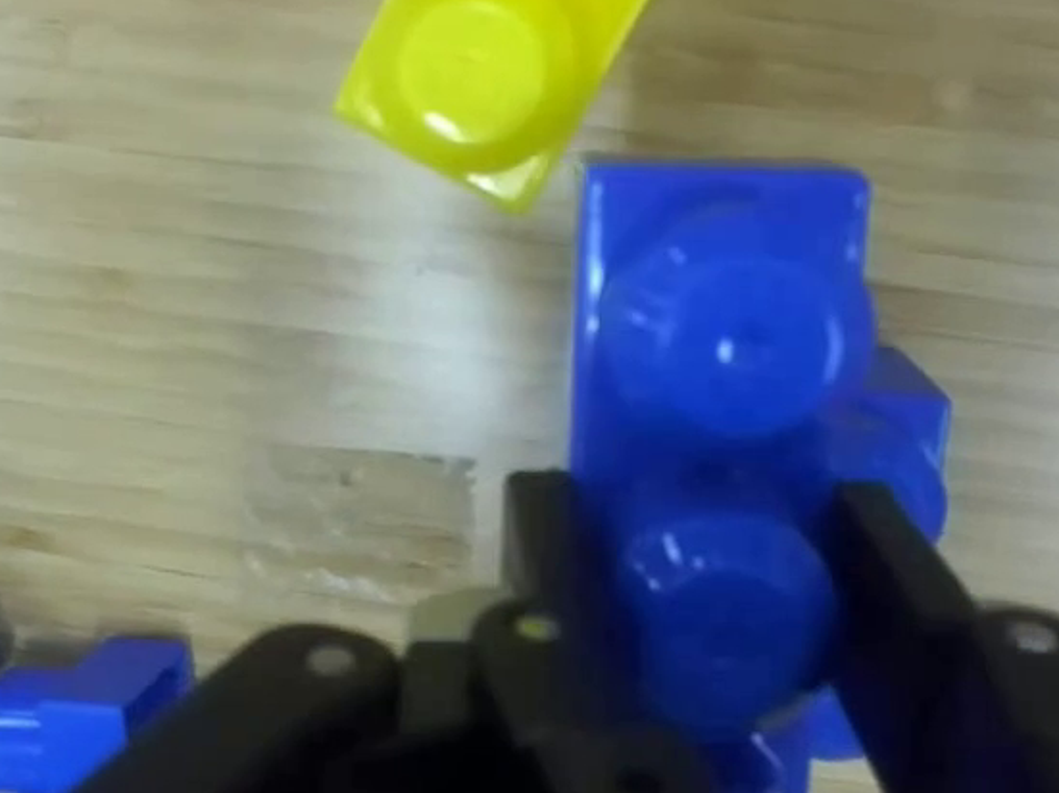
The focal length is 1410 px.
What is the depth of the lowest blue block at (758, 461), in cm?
15.8
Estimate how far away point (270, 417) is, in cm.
29.3
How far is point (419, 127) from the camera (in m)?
0.178
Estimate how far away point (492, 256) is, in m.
0.279
